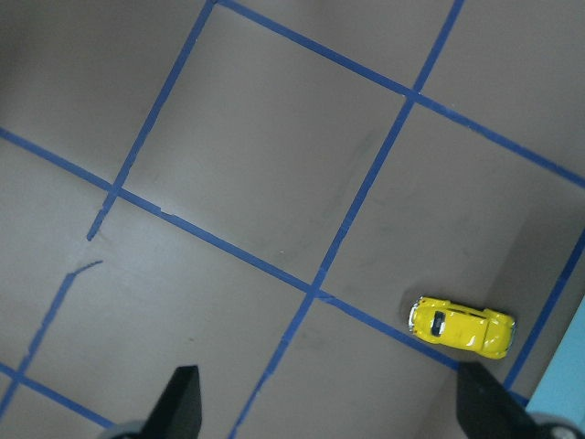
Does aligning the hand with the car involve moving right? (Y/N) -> Y
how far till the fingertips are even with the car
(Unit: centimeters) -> 27.3
